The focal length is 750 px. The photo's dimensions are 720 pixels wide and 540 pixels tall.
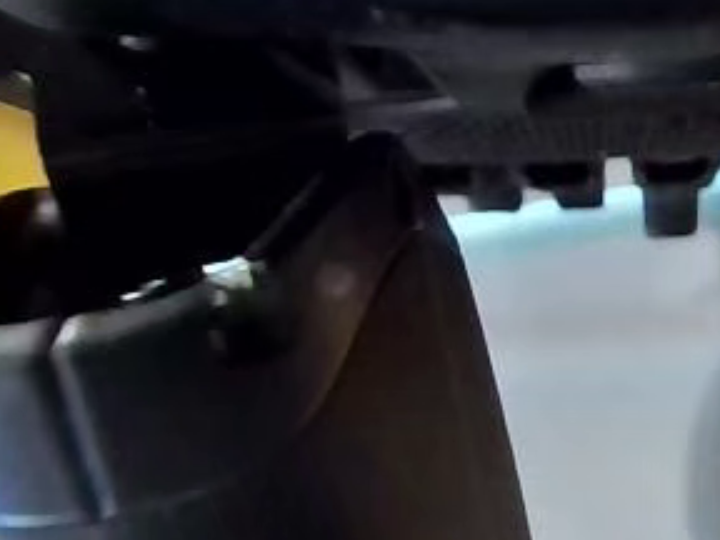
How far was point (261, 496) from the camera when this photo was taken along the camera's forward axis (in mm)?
57

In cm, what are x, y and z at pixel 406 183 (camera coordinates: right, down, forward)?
(0.4, -0.8, 7.2)

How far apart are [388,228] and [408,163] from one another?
1.0 centimetres

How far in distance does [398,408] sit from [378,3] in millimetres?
33

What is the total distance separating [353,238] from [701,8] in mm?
34

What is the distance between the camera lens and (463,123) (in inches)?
3.12

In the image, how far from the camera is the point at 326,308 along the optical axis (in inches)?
2.30

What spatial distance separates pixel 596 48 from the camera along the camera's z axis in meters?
0.061

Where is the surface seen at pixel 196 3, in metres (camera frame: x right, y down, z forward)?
(-0.013, -0.022, 0.068)

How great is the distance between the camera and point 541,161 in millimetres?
89

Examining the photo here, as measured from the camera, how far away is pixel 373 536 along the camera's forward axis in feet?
0.205

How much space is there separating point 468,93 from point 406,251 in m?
0.017

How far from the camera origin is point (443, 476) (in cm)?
7.2

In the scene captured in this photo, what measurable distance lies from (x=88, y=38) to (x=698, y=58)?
0.056 m

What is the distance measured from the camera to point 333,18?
0.063 metres

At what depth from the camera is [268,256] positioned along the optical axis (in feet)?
0.181

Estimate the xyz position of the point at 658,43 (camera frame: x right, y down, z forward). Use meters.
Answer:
(0.025, -0.019, 0.059)
